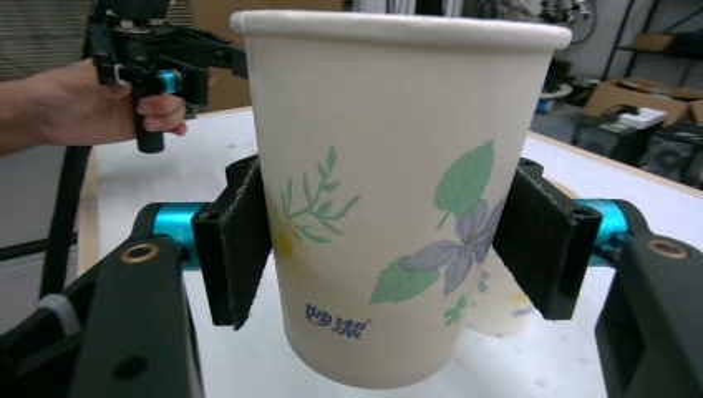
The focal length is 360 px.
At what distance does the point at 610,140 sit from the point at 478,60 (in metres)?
1.628

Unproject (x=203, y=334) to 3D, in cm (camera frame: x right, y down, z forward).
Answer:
(-8.6, 7.9, 20.9)

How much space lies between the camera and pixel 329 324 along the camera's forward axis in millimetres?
88

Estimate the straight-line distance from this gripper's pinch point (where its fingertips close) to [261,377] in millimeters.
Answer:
126

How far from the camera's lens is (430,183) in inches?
2.69

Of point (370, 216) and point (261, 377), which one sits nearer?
point (370, 216)

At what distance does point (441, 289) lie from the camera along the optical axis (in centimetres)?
8.3

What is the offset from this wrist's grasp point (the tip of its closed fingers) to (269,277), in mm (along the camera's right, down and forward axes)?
(-66, 46, 138)

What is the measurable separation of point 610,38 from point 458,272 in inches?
139.80

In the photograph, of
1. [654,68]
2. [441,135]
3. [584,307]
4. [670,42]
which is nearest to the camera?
[441,135]

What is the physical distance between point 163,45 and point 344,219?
0.279 metres

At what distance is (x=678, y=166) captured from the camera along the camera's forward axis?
137.4 cm

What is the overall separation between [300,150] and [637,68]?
144.30 inches

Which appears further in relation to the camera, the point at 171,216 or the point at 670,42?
the point at 670,42

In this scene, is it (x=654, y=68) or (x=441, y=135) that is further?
(x=654, y=68)

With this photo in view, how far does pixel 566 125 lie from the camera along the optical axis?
2445 millimetres

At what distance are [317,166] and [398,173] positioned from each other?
0.016m

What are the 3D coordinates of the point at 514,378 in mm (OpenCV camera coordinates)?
(86, 94, 188)

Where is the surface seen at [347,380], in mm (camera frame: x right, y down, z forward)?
(-1, 47, 93)

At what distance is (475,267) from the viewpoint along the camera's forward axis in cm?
8.7

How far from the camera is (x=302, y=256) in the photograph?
83 mm

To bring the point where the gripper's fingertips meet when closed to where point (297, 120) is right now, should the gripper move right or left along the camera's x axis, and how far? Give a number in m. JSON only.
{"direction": "left", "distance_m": 0.019}

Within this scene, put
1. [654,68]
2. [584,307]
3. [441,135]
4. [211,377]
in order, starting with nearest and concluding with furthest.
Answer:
[441,135] → [211,377] → [584,307] → [654,68]

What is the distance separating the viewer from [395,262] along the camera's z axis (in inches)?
3.00

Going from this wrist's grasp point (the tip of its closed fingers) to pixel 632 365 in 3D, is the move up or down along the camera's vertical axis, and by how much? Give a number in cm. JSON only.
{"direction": "down", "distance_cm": 2.1}

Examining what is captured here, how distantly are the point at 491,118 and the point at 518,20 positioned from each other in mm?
2982

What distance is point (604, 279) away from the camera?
0.253m
